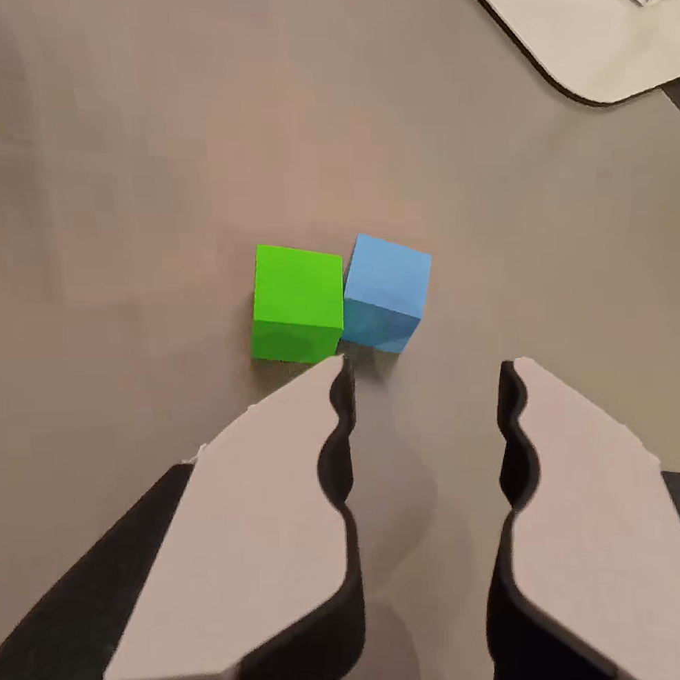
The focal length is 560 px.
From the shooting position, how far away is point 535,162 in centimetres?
25.2

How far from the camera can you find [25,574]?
0.473 ft

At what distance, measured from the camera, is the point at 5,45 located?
22.2 centimetres

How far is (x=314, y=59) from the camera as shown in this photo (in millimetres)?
252

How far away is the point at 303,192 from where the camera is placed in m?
0.218

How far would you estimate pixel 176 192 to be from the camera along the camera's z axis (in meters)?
0.207

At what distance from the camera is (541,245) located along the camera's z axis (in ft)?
0.752

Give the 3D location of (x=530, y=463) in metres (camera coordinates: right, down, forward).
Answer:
(0.033, 0.021, 0.088)

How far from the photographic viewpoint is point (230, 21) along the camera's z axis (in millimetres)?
252

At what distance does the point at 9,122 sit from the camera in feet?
0.682
